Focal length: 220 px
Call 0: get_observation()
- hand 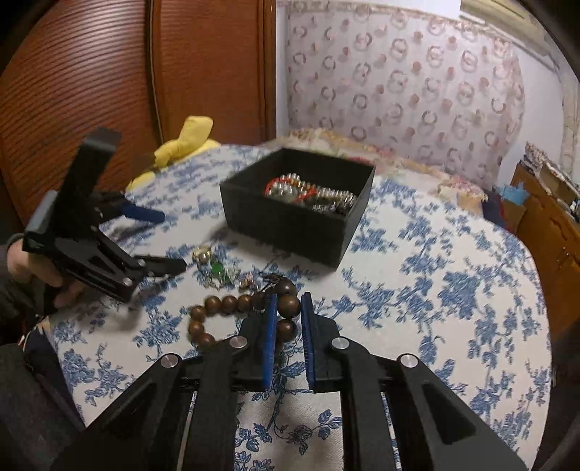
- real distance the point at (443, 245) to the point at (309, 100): 2.20 metres.
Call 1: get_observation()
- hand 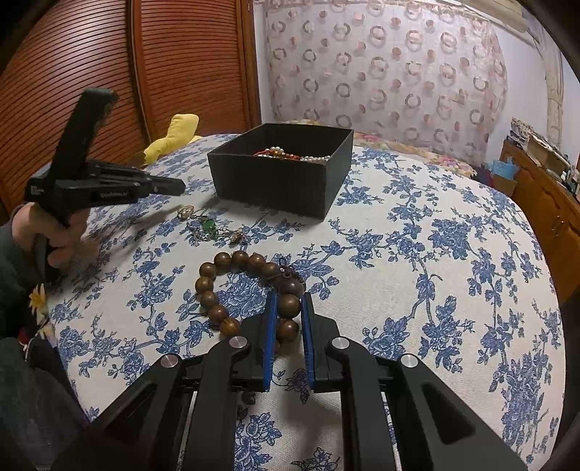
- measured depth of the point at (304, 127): 0.27 metres.
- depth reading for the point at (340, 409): 0.09 metres.
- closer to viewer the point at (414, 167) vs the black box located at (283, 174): The black box located at (283, 174).
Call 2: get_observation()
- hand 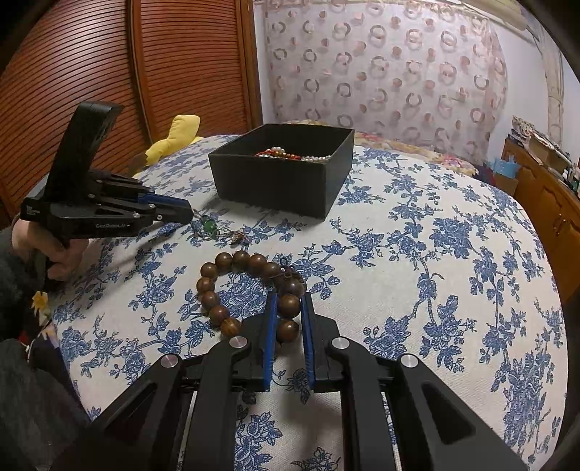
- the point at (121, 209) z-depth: 0.15 metres.
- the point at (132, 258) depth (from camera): 0.19 metres.
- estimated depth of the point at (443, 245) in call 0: 0.22 metres.
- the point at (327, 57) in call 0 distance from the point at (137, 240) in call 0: 2.21 metres.
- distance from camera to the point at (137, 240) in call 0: 0.23 metres.
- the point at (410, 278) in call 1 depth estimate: 0.15 metres.
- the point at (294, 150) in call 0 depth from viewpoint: 0.28 metres.
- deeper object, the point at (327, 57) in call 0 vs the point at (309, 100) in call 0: The point at (309, 100) in call 0.
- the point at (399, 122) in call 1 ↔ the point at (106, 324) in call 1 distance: 2.20 metres.
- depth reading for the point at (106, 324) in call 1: 0.13 metres.
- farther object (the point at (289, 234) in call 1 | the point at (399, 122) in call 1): The point at (399, 122) in call 1.
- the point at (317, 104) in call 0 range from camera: 1.88 metres.
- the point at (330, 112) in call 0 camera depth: 1.86 metres.
